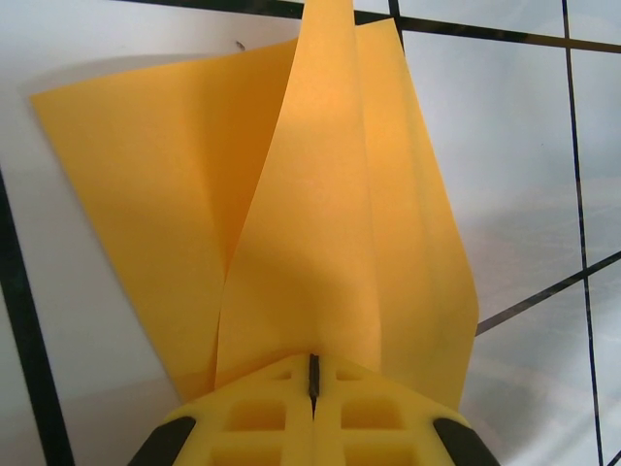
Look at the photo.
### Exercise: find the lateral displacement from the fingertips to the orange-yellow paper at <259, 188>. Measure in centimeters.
Best guess: 1.2 centimeters left.

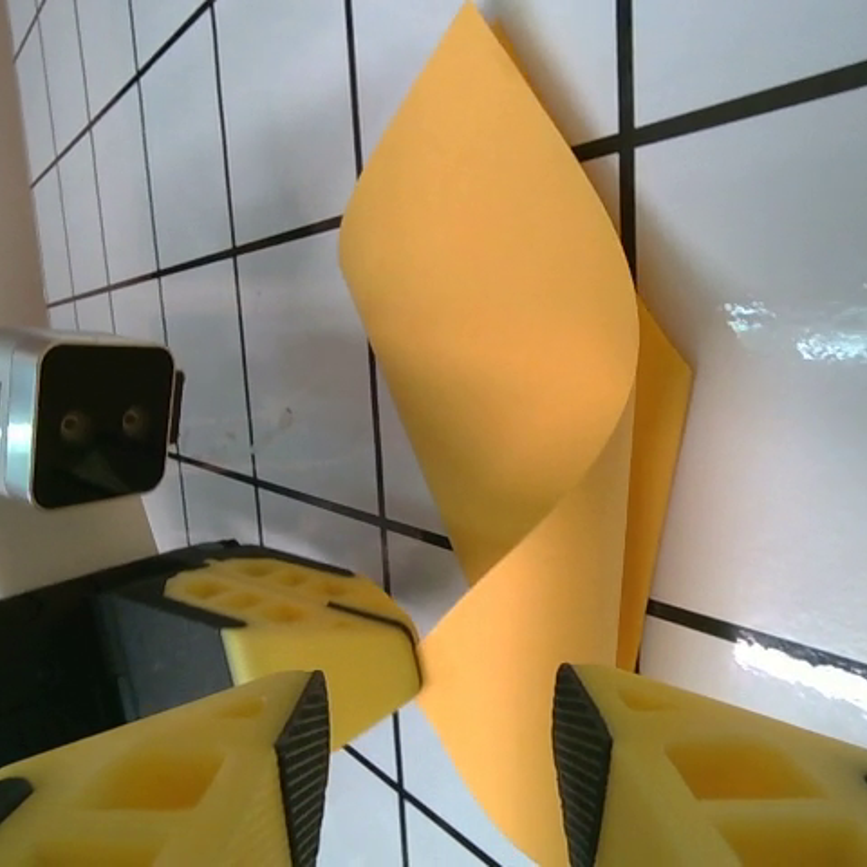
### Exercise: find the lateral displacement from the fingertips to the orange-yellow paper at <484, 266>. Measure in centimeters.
Best guess: 1.3 centimeters right.

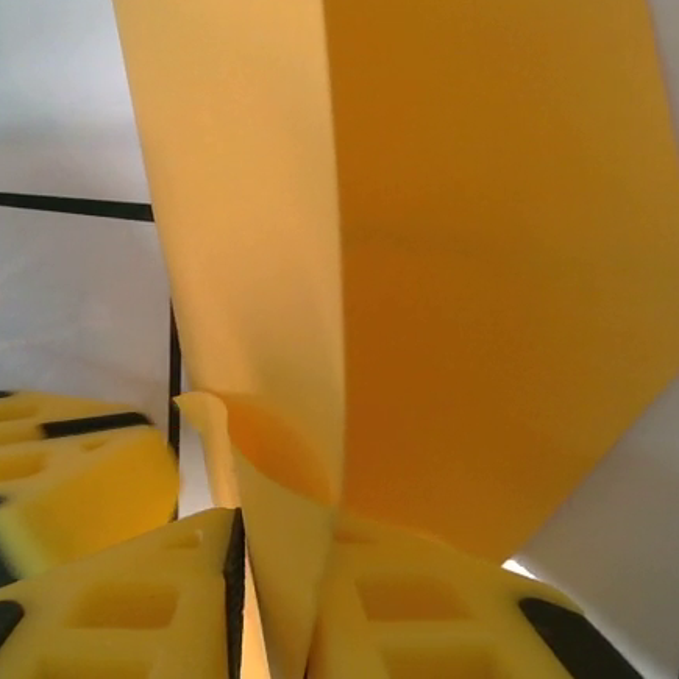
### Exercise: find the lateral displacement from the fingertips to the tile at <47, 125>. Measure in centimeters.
Best guess: 5.5 centimeters left.

